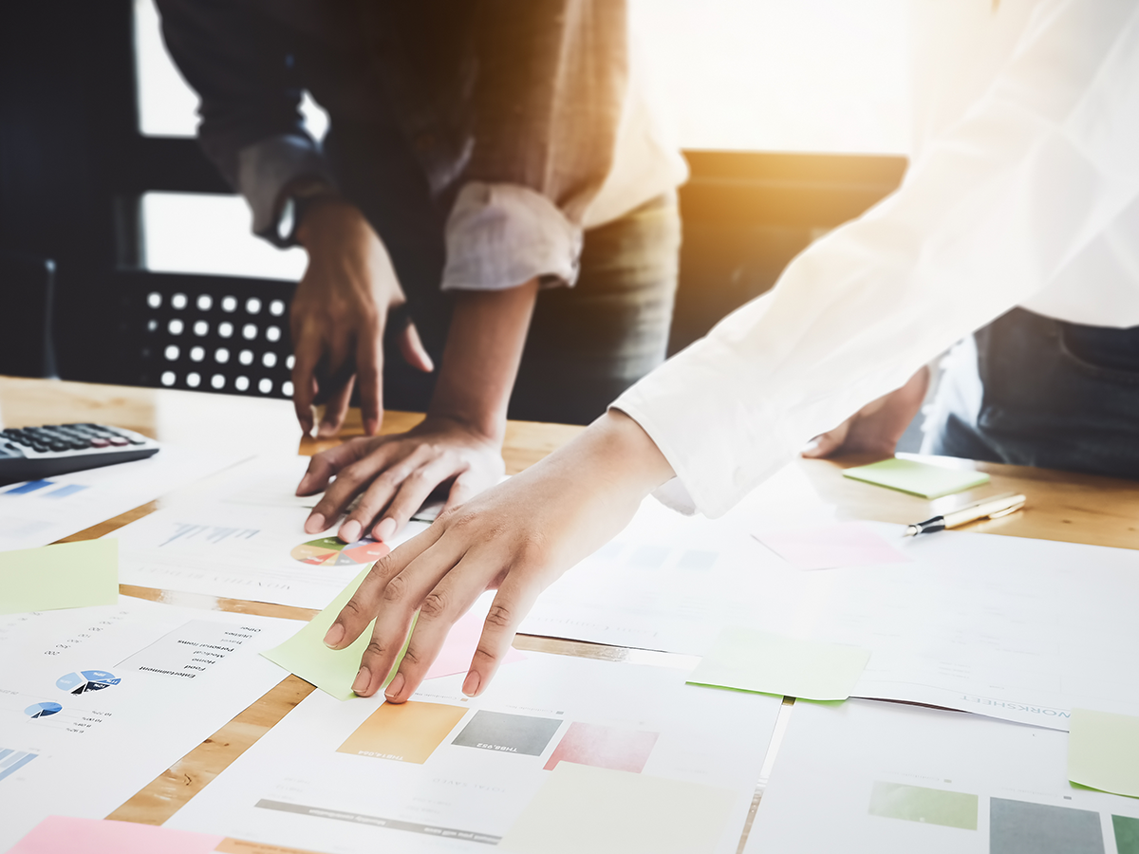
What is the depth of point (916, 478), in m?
0.759
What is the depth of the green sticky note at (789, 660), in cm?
41.3
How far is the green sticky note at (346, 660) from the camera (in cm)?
41.9
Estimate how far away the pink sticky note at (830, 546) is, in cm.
58.7
